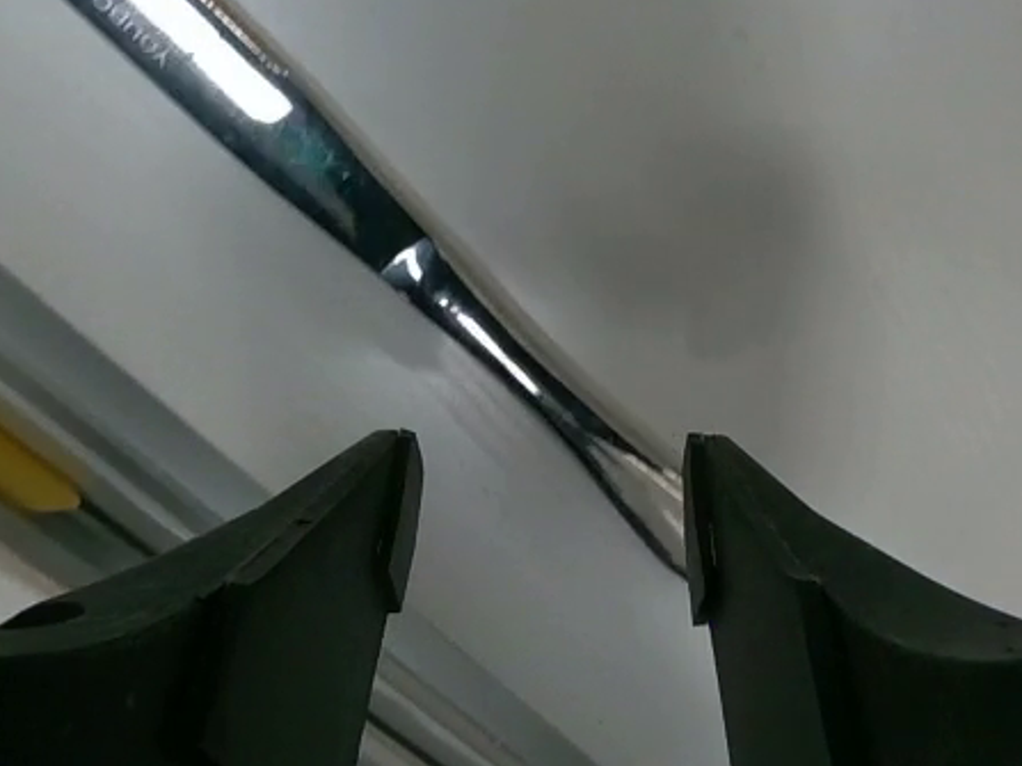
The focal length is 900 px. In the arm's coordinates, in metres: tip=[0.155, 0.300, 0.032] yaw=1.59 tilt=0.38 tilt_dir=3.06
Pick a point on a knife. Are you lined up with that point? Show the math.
Knife: at (266, 104)
Where the gripper would land: (547, 392)
Offset right in the image ~ -0.043 m
Offset up in the image ~ 0.054 m
Image right, in the arm's axes = (cos(yaw), sin(yaw)) = (cos(1.59), sin(1.59)) = (-0.019, 1.000)
Image up, in the arm's axes = (-sin(yaw), cos(yaw)) = (-1.000, -0.019)
Move = offset right * image right + offset up * image up = -0.043 * (-0.019, 1.000) + 0.054 * (-1.000, -0.019) = (-0.053, -0.044) m
New position = tip + move = (0.155, 0.300) + (-0.053, -0.044) = (0.102, 0.256) m
Length of the move = sqrt((-0.053)**2 + (-0.044)**2) = 0.069 m
Lined up (within 0.02 m)? 0.069 >= 0.02, so no
